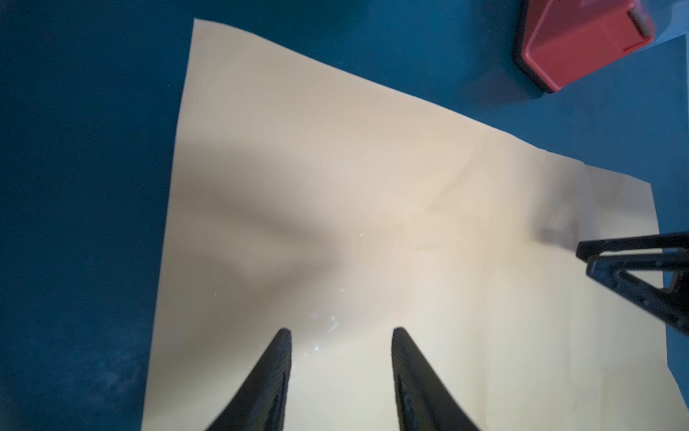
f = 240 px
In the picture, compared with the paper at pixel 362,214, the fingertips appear lower.
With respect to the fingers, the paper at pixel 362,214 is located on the right.
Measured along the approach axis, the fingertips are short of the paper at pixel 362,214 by 6.1 centimeters.
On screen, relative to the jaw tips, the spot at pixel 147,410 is lower.
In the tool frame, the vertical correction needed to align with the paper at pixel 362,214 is 2.3 centimeters up.
